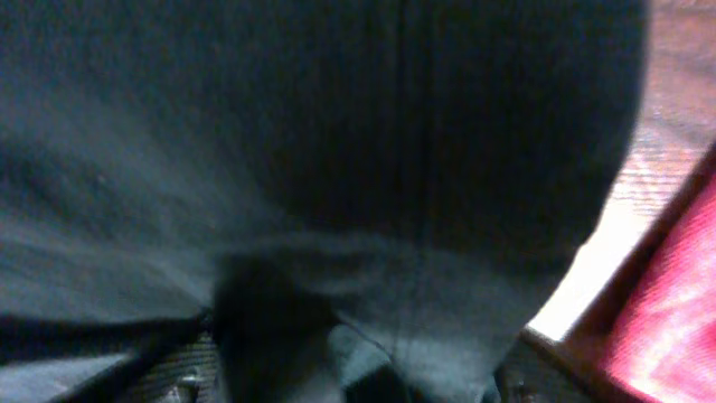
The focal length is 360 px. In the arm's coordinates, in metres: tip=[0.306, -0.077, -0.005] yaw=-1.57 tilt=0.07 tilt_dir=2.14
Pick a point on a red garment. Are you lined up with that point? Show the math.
Red garment: at (660, 357)
Where the gripper would land: (354, 333)
Gap right in the image ~ 0.072 m
Gap up in the image ~ 0.004 m
Image right, in the arm's axes = (cos(yaw), sin(yaw)) = (cos(-1.57), sin(-1.57)) = (0.001, -1.000)
Image up, in the arm's axes = (-sin(yaw), cos(yaw)) = (1.000, 0.001)
Move = gap right * image right + gap up * image up = 0.072 * (0.001, -1.000) + 0.004 * (1.000, 0.001) = (0.004, -0.072) m
Target = tip + move = (0.306, -0.077) + (0.004, -0.072) = (0.310, -0.149) m
Distance to move = sqrt(0.004**2 + (-0.072)**2) = 0.072 m
Lined up (within 0.02 m)? 0.072 >= 0.02, so no
